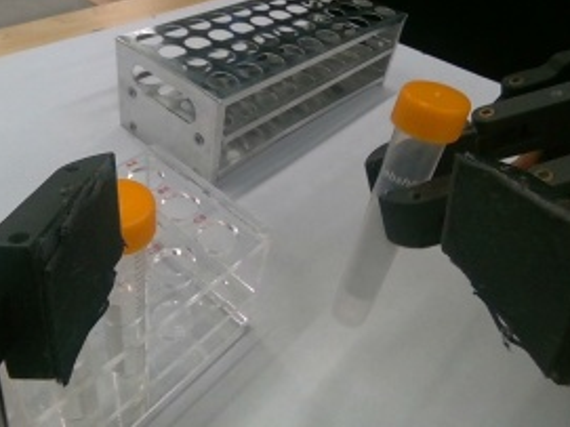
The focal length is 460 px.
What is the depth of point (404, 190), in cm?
14.7
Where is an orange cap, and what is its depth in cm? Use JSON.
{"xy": [432, 106], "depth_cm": 13.2}
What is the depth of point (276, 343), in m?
0.235
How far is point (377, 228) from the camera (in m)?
0.164
